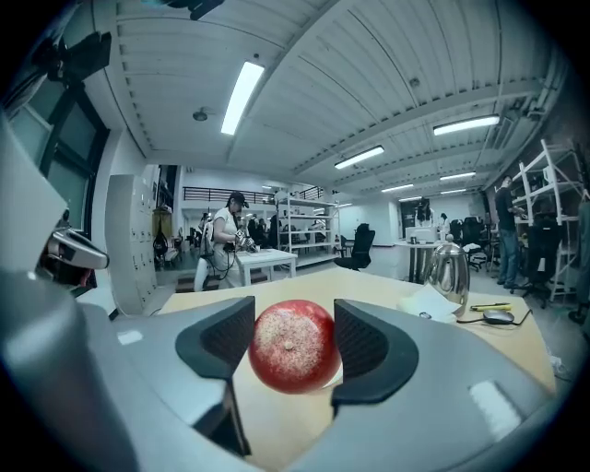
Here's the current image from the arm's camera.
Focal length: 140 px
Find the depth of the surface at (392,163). 325.7 centimeters
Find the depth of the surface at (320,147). 277.5 centimeters
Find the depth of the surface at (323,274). 81.1 centimeters
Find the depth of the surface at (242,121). 171.0 centimeters
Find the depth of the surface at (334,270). 86.6 centimeters
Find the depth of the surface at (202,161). 262.1 centimeters
